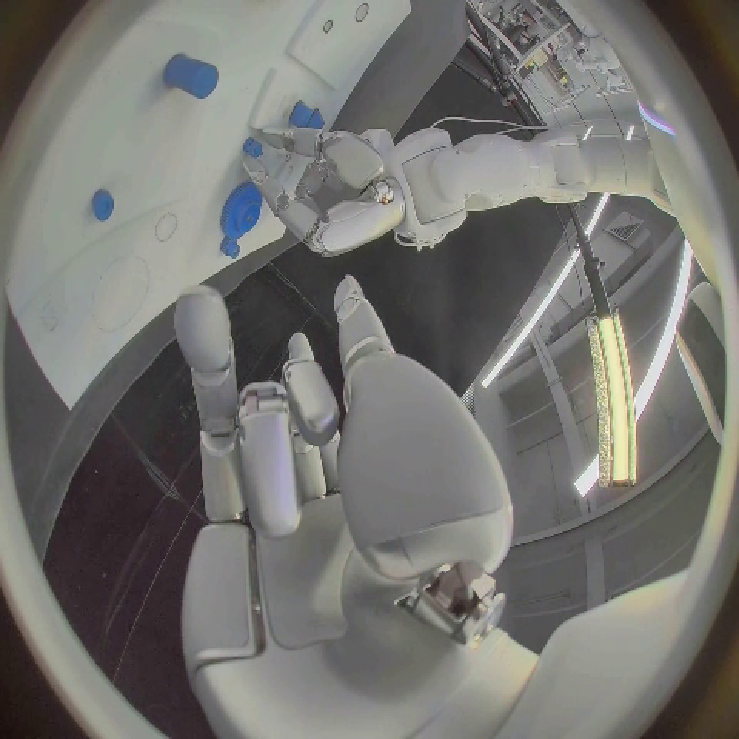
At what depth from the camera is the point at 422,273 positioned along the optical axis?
3.119ft

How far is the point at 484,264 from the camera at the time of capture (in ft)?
2.92

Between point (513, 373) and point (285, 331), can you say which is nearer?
point (285, 331)

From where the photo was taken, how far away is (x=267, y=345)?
84.6cm

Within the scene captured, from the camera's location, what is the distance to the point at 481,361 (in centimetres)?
111.7

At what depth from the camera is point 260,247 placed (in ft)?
1.04

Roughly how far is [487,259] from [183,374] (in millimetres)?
1392

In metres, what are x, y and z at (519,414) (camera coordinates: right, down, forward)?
(2.078, 0.490, 2.262)

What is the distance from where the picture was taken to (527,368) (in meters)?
2.29

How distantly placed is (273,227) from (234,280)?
3.92 inches

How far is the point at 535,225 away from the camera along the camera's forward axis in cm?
75.7

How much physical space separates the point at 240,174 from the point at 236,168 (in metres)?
0.01

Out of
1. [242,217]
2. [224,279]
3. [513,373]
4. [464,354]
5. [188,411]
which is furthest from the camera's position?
[513,373]

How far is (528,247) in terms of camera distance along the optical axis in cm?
81.2

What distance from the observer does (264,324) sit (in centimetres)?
87.5

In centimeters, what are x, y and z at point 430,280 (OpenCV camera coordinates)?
(33.7, -34.7, 96.3)

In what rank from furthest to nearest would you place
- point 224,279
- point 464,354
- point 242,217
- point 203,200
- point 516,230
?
point 464,354 > point 516,230 > point 224,279 > point 242,217 > point 203,200

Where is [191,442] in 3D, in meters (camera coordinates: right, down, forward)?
(-0.583, 0.203, 0.556)

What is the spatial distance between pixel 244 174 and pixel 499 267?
1124 mm

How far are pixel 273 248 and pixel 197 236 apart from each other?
217 millimetres

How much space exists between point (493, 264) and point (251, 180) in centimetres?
108.2

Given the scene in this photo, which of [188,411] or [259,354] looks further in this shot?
[259,354]

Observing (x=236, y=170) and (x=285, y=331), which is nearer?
(x=236, y=170)
